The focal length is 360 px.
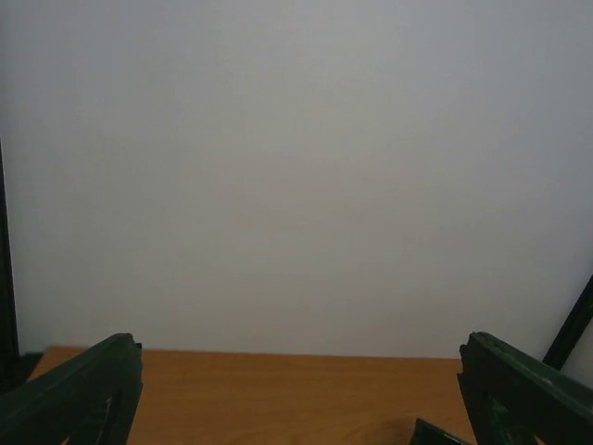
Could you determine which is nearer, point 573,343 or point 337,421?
point 337,421

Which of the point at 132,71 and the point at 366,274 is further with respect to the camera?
the point at 366,274

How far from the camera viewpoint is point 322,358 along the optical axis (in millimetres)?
764

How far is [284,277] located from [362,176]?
0.238m

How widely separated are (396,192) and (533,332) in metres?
0.564

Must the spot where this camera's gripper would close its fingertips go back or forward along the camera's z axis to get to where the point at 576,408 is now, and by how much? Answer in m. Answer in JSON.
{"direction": "back", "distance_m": 0.037}

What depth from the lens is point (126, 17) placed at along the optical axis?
1.584ft

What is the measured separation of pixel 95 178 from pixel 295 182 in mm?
318

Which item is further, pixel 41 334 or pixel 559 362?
pixel 559 362

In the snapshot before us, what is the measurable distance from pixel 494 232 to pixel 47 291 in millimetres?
855

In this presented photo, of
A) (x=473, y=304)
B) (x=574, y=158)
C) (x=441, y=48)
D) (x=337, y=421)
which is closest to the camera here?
(x=441, y=48)

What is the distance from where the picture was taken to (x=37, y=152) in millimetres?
535

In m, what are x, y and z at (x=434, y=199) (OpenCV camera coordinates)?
(0.265, -0.045, 0.683)

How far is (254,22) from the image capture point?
512 mm

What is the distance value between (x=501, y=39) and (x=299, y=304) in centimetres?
58.1

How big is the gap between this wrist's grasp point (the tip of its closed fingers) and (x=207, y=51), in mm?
523

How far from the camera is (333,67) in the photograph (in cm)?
55.5

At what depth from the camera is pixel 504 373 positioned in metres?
0.076

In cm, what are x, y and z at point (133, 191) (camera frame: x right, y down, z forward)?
(-25.8, -5.2, 58.3)

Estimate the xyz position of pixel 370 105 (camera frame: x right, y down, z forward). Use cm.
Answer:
(12.5, -19.3, 59.0)

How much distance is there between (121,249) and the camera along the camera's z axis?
2.029ft

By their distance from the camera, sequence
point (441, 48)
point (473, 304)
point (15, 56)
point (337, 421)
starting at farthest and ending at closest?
point (473, 304) → point (337, 421) → point (441, 48) → point (15, 56)

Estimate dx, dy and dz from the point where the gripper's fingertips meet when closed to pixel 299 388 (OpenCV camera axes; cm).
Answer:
(1.0, 27.2, 57.6)

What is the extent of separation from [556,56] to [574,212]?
336 mm

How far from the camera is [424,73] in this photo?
0.583 meters

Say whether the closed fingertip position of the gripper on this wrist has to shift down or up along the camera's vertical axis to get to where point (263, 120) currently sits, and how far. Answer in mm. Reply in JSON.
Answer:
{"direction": "up", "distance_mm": 198}

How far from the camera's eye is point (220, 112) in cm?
55.6
